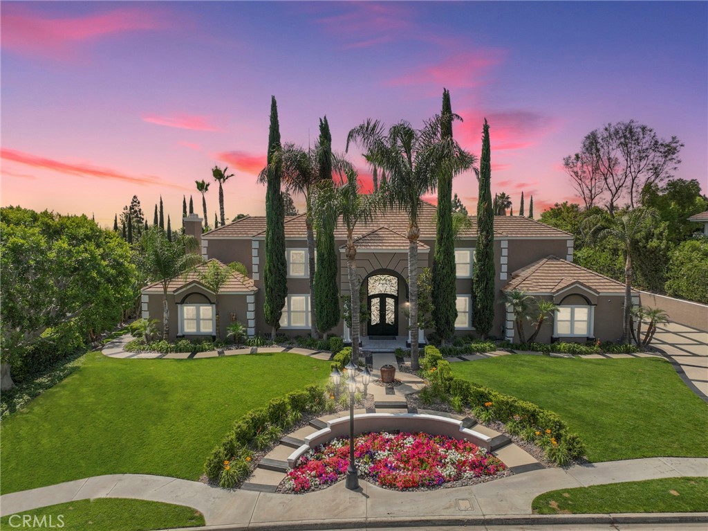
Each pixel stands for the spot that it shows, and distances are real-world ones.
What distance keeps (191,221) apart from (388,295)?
15.6 m

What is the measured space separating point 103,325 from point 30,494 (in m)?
8.55

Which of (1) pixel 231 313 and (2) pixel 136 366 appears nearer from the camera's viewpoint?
(2) pixel 136 366

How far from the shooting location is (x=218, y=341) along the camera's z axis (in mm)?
21875

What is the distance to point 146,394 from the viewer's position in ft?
49.6

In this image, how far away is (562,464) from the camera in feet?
34.6

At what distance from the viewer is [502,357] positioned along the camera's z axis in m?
19.5

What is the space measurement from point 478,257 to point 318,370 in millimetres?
11498

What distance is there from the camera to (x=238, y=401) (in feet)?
47.4

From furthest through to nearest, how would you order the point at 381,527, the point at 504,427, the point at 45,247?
1. the point at 45,247
2. the point at 504,427
3. the point at 381,527

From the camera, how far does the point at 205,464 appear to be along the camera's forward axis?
1043 centimetres

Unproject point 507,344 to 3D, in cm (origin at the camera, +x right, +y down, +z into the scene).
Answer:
(868, 447, 2142)

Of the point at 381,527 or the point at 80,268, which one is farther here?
the point at 80,268

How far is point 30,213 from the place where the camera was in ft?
97.4

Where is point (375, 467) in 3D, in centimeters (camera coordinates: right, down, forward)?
(59, 567, 1062)

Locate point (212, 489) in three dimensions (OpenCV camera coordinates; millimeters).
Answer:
(-3693, 5833, 9867)

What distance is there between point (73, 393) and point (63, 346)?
6.92ft

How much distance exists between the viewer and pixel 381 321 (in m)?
23.5

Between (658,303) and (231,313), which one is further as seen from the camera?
(658,303)

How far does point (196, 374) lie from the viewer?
56.9 feet

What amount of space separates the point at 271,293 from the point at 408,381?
9.93 m

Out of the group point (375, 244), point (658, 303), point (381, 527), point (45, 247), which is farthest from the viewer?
point (658, 303)

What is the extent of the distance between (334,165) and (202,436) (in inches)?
505
